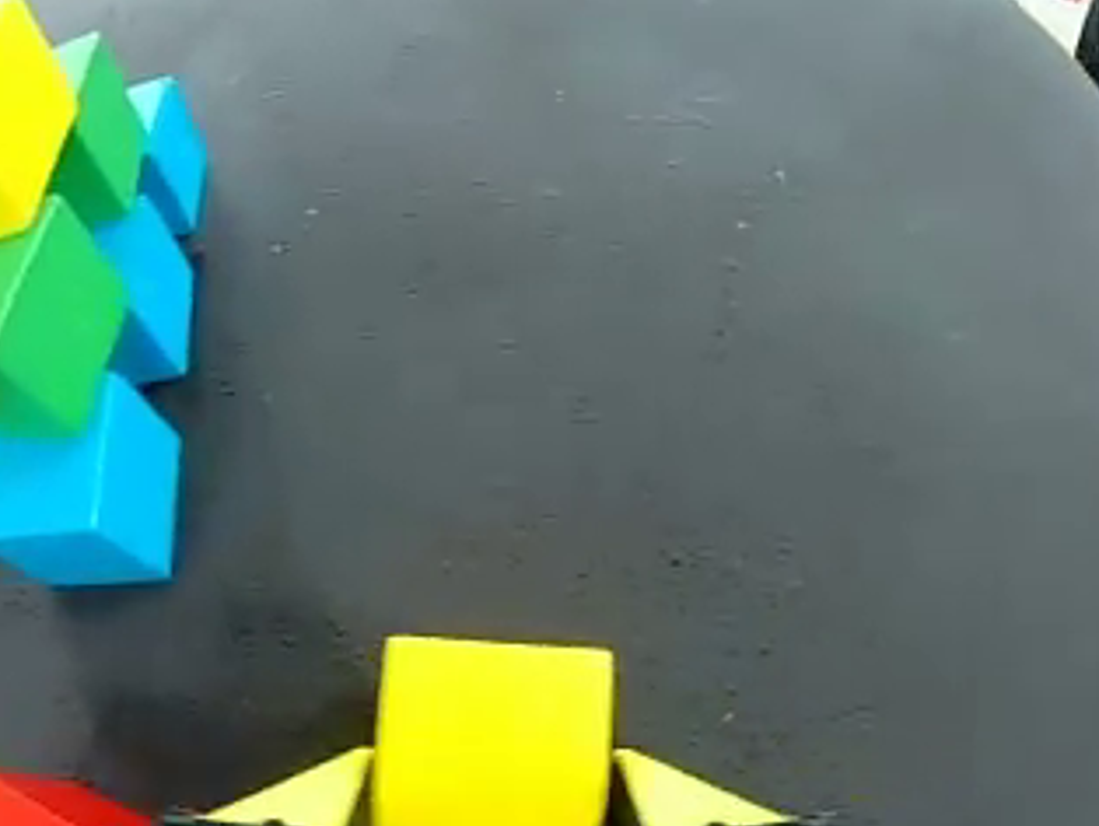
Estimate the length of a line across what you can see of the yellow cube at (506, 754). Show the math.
Physical size ≈ 3.4 cm
Endpoints: (374, 746), (612, 761)
Size in the image = √((612 - 374)² + (761 - 746)²) = 238 px
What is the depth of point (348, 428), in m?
0.144
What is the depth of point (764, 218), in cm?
16.1
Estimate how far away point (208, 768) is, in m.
0.120
